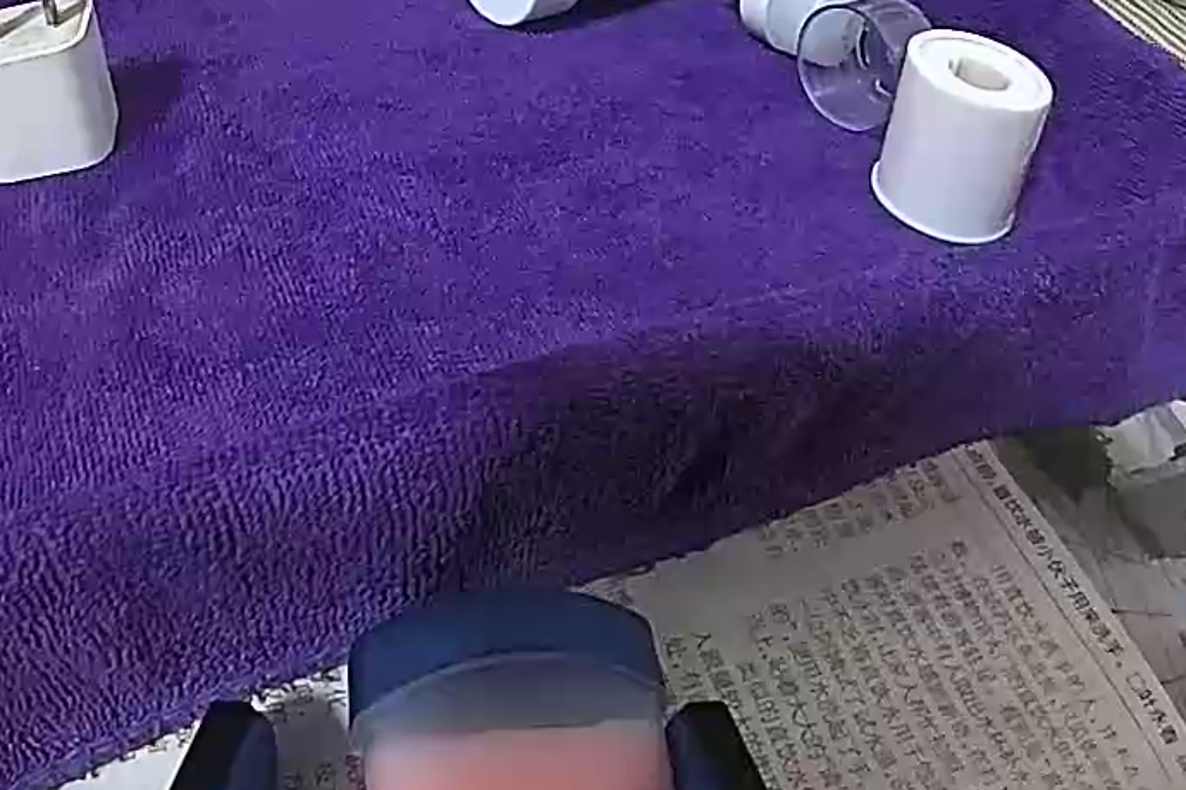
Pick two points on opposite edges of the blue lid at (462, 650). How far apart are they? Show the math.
Real size ≈ 3.4 cm
Edge pixels: (347, 661), (651, 633)
Size in the image = √((651 - 347)² + (661 - 633)²) = 305 px
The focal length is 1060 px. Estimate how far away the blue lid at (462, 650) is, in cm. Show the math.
Depth = focal length · real size / size in the image = 1060 · 3.4 / 305 = 11.8 cm
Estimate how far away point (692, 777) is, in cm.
10.4
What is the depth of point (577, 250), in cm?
17.8
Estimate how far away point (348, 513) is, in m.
0.108
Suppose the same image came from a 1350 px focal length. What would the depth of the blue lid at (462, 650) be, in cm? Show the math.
Depth = focal length · real size / size in the image = 1350 · 3.4 / 305 = 15.0 cm
